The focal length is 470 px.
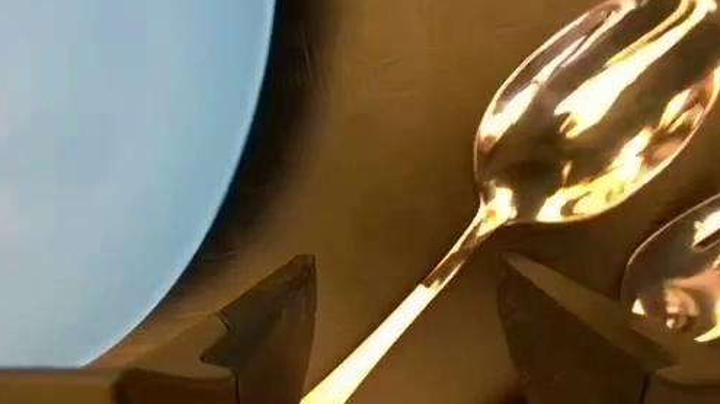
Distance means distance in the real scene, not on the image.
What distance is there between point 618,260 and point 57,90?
0.159 metres

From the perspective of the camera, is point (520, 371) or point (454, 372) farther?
point (454, 372)

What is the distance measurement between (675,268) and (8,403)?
11.2cm

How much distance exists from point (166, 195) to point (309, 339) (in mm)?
63

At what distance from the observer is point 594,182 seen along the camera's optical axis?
98 millimetres

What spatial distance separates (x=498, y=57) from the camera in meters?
0.107

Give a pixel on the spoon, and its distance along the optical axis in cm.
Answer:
[605,101], 9.3 cm

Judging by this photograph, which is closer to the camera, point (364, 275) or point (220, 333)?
point (220, 333)

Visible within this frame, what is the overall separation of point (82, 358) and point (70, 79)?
8.1cm

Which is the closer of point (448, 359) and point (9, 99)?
point (448, 359)

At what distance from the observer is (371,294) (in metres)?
0.123

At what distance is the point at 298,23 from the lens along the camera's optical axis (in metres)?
0.120

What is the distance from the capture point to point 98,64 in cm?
13.6

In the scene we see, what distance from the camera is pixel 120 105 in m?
0.135

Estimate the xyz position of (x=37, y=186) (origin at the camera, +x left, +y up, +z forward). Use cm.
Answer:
(10.1, 0.5, 14.7)

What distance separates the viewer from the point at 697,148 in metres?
0.097

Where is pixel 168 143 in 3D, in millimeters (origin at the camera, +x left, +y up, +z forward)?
(53, 16, 131)

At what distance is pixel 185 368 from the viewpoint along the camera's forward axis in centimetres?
5.8
